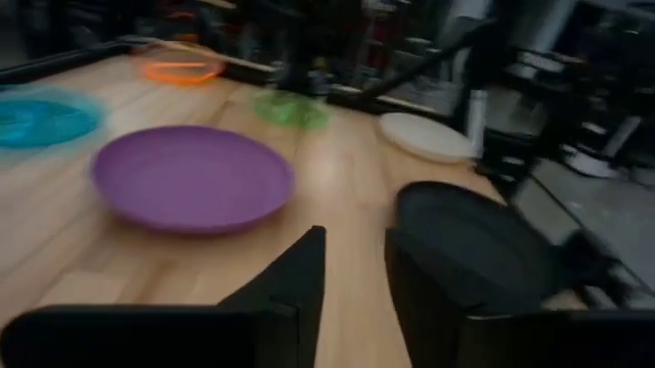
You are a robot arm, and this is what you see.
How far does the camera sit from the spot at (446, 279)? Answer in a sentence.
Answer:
Its depth is about 7.0 centimetres.
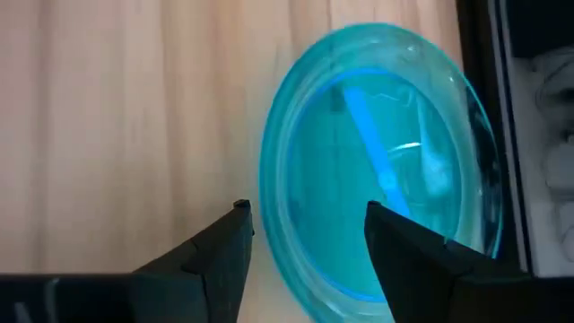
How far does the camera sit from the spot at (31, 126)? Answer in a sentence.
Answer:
Its depth is about 9.2 centimetres.
